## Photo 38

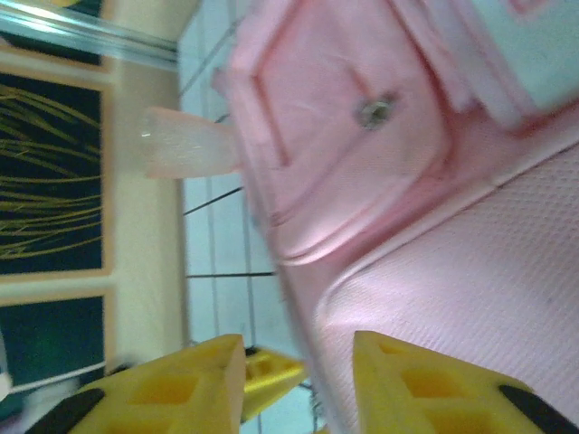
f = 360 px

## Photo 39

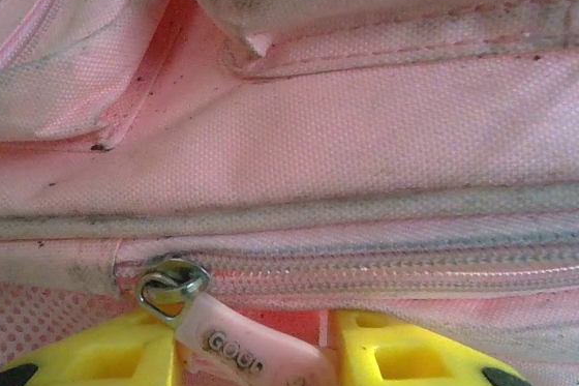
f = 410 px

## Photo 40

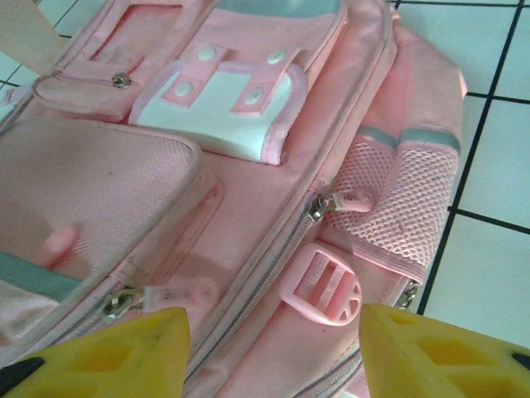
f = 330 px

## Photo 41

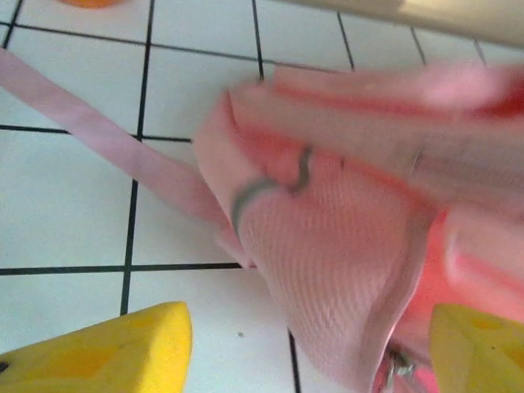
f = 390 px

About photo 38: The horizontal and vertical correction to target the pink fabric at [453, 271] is 51 millimetres right and 6 millimetres up.
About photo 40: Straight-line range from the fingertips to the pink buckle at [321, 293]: 75 millimetres.
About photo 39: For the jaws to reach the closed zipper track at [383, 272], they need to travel 23 millimetres right, 26 millimetres up and 12 millimetres back.
